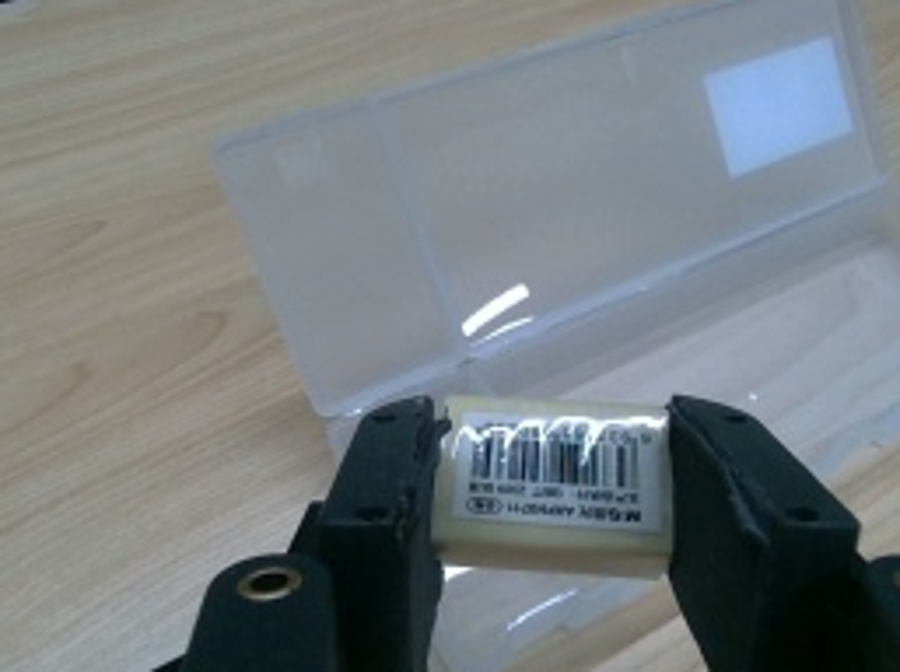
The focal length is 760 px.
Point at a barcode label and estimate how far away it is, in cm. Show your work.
Pixel: (551, 470)
Opposite edges: (460, 469), (659, 474)
Apparent size = √((659 − 460)² + (474 − 469)²) = 199 px
Actual size ≈ 2.5 cm
Depth = focal length × actual size ÷ apparent size = 760 × 2.5 ÷ 199 = 9.5 cm
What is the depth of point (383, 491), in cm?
8.0
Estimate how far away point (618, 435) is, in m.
0.095
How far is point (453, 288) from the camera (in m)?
0.204
